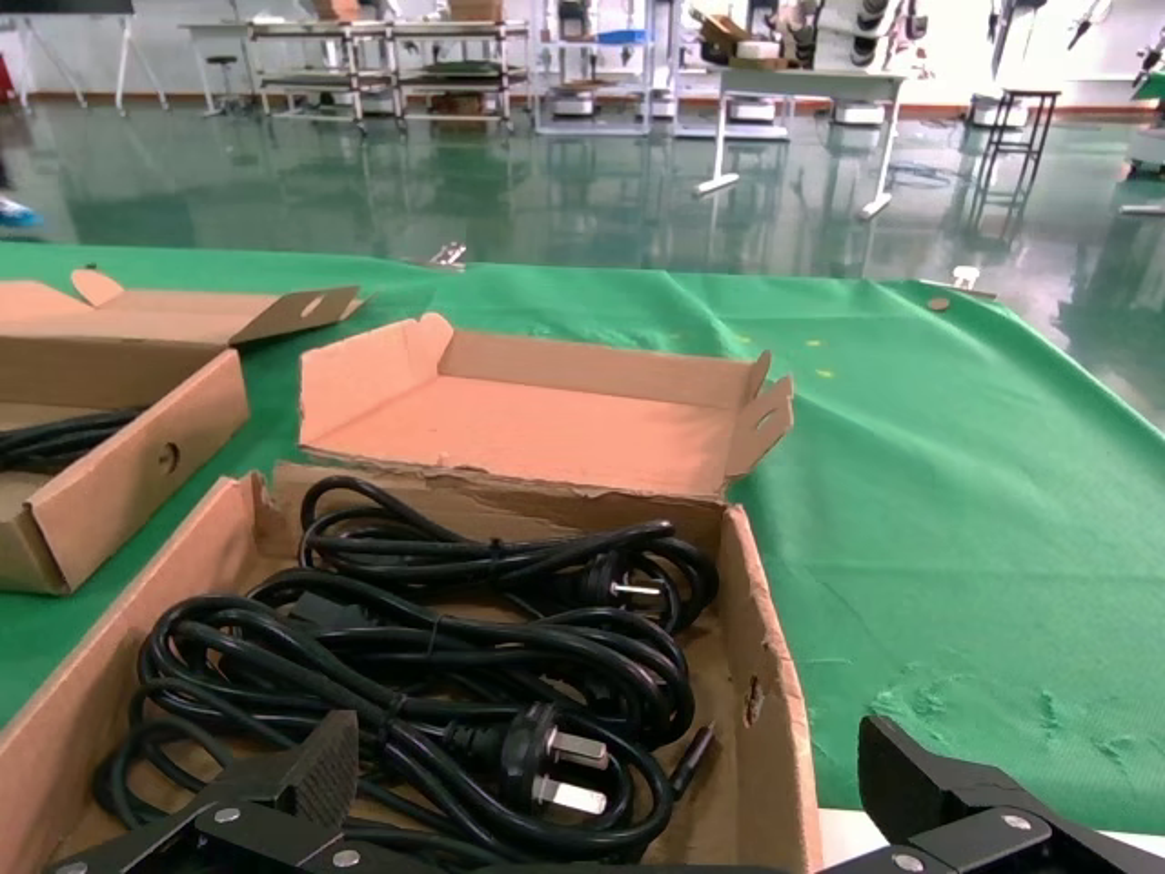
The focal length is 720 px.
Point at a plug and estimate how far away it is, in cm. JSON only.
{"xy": [519, 754], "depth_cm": 23.0}
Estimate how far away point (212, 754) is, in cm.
24.4
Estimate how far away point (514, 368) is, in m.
0.516
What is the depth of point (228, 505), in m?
0.331
